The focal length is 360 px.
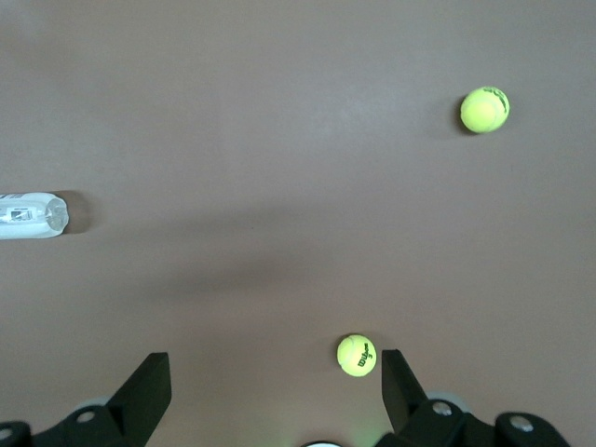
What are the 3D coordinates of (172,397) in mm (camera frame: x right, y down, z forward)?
(-249, 336, 697)

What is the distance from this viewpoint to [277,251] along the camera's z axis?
63.6cm

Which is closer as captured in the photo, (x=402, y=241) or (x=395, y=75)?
(x=395, y=75)

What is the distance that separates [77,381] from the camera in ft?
2.28

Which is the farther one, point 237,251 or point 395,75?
point 237,251

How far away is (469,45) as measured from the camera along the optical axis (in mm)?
563

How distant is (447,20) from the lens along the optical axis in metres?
0.56

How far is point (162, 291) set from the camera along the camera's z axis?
0.66 metres

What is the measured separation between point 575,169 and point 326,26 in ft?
1.56

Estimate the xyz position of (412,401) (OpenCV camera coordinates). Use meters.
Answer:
(0.036, 0.058, 0.117)

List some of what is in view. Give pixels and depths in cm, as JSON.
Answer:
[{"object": "can", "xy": [33, 217], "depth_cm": 57.0}]

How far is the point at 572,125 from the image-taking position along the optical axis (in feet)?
1.91

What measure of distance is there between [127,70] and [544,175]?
712 mm

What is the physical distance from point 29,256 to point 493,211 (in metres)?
0.83

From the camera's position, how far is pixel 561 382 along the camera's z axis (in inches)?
26.60

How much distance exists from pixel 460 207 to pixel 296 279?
31.0 cm

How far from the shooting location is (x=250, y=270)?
2.112 ft
